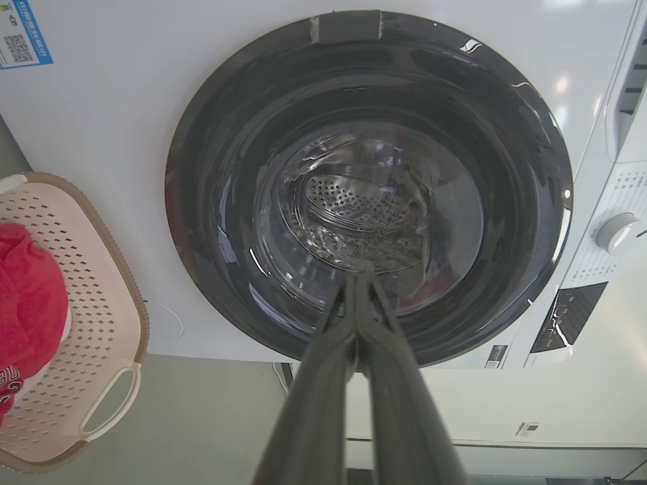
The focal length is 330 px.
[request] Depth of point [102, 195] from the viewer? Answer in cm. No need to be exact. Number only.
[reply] 48
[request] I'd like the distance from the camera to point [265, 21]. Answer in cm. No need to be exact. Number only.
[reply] 31
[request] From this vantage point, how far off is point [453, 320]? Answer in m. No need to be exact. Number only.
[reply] 0.47
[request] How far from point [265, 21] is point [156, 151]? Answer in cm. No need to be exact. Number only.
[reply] 21
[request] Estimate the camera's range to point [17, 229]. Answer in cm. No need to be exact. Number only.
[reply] 43
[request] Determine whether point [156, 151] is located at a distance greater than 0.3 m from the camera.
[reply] Yes.
